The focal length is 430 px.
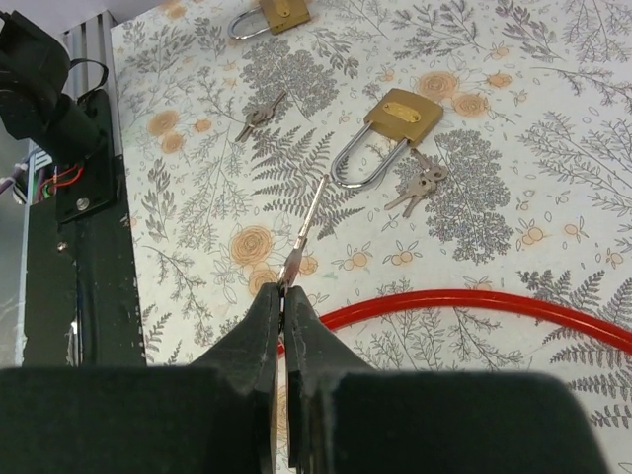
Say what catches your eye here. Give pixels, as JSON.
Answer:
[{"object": "red cable", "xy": [496, 304]}, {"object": "thin silver key", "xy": [306, 225]}]

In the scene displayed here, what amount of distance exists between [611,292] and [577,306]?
0.024 metres

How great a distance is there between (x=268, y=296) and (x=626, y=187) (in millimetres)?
327

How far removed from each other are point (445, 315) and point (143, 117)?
0.411 meters

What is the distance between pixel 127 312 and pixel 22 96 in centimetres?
22.5

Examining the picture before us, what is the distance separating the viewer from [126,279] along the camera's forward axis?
0.391m

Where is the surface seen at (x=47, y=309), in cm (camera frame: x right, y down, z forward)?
(-25.8, 7.0, 39.0)

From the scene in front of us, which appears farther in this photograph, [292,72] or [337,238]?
[292,72]

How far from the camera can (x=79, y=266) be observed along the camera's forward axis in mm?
410

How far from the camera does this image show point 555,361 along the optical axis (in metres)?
0.286

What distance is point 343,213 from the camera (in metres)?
0.376

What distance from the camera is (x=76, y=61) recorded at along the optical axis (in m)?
0.591

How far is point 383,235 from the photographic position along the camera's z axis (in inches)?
14.08

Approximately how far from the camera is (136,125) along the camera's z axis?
0.499 meters

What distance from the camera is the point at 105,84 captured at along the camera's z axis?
0.557m

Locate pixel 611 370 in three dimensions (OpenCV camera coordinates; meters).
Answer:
(0.185, 0.084, 0.278)

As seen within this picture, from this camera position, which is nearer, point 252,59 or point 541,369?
point 541,369

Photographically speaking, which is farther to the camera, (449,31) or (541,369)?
(449,31)
